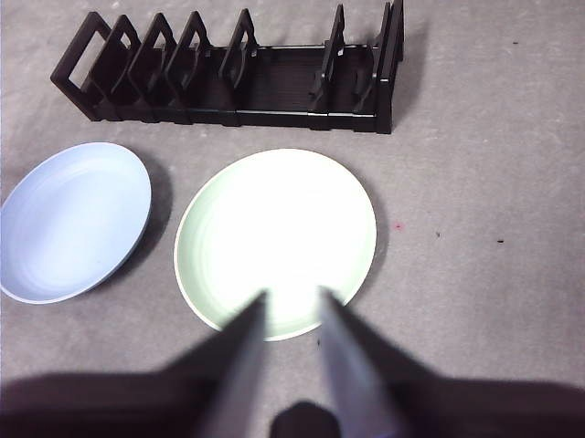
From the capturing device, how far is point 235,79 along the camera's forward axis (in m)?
0.506

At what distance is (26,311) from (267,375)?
0.925 feet

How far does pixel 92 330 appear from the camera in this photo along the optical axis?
41.9 cm

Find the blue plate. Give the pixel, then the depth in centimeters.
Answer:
(74,224), 48.1 centimeters

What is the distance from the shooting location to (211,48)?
0.537 m

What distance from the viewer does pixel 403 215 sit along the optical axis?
40.2 centimetres

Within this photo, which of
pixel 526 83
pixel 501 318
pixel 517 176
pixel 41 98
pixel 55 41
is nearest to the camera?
pixel 501 318

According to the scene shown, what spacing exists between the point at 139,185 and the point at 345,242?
249 mm

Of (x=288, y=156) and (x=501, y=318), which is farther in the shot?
(x=288, y=156)

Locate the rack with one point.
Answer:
(237, 74)

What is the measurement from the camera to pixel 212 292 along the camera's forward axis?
409 mm

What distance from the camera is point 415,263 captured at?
0.379 m

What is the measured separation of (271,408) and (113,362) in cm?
16.4

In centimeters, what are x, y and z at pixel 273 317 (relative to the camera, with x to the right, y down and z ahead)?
(-2.4, 9.3, 38.4)

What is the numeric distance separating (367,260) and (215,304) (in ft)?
0.506

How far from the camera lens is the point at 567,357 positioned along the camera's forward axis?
32.0cm

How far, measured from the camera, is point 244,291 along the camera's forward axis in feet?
1.318

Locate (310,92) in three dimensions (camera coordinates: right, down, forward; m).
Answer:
(0.012, -0.147, 0.482)

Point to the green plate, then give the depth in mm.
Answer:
(273, 228), 426 mm

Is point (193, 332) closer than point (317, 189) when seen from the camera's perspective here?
Yes
